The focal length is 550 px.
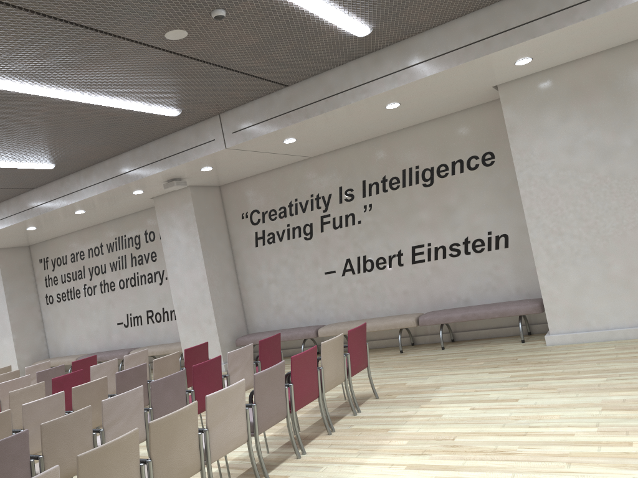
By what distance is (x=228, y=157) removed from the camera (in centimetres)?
851

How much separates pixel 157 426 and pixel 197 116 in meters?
5.12

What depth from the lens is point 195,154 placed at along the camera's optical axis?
8156 mm

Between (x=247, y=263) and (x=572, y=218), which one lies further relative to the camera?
(x=247, y=263)

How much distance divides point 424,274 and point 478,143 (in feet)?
7.33

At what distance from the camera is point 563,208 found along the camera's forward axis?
7067 millimetres

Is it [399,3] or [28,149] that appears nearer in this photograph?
[399,3]

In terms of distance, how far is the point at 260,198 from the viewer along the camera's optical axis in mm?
10561

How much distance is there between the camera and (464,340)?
864 centimetres

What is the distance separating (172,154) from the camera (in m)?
8.39

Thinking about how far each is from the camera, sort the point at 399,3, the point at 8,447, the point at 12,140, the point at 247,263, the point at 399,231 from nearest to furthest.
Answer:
1. the point at 8,447
2. the point at 399,3
3. the point at 12,140
4. the point at 399,231
5. the point at 247,263

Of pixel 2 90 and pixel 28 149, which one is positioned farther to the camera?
pixel 28 149

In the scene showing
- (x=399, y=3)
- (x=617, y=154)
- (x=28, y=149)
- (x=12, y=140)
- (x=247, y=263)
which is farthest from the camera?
(x=247, y=263)

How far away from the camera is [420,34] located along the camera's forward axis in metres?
6.28

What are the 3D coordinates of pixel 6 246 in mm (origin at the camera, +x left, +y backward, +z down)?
(7706, -13627, 164)

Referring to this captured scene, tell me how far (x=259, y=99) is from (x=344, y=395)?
4.02m

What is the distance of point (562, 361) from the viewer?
6369 mm

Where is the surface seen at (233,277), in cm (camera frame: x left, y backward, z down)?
(169, -1089, 76)

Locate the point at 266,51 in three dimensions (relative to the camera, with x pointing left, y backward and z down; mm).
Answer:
(563, -5913, -2016)

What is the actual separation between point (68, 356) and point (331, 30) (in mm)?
11098

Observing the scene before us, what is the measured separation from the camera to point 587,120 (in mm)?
6851

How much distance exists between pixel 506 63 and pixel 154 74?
3973 mm

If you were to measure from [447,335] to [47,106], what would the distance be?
6.48 m
